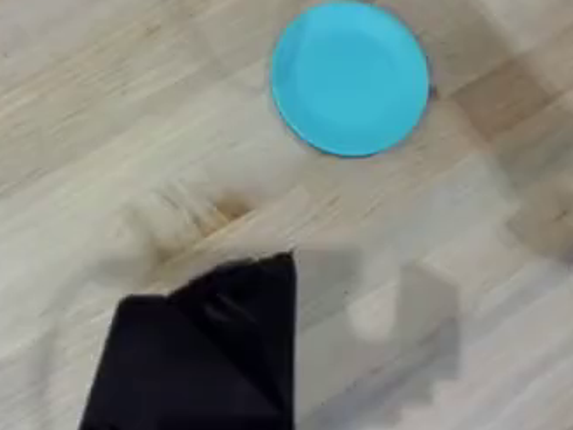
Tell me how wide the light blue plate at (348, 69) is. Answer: The light blue plate at (348, 69): about 11.3 cm.
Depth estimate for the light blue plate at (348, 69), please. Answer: Roughly 46.0 cm from the viewpoint.
